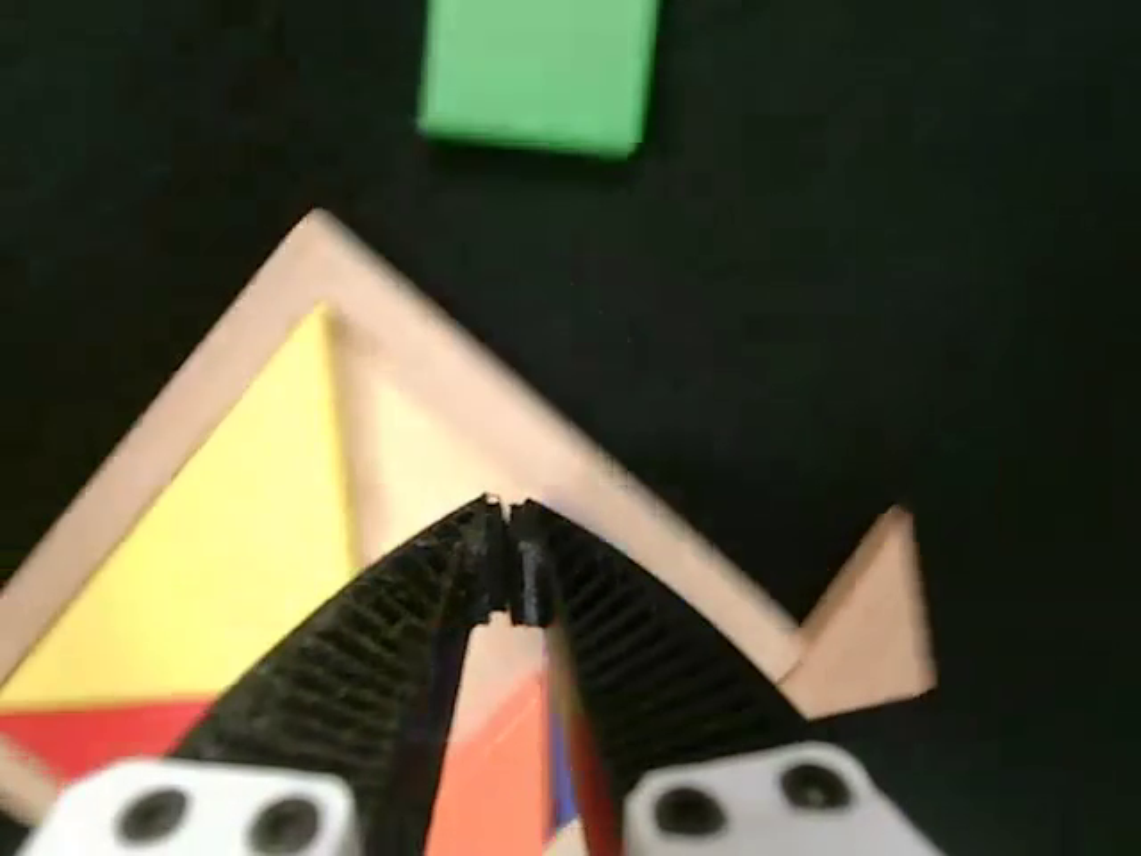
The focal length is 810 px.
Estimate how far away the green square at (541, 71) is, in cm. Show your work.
Actual size ~ 3.8 cm
Edges: (422, 60), (651, 82)
Size in the image = sqrt((651 - 422)**2 + (82 - 60)**2) = 230 px
Distance = focal length * actual size / size in the image = 810 * 3.8 / 230 = 13.4 cm
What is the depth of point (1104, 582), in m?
0.161
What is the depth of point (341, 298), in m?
0.143
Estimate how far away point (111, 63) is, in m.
0.132
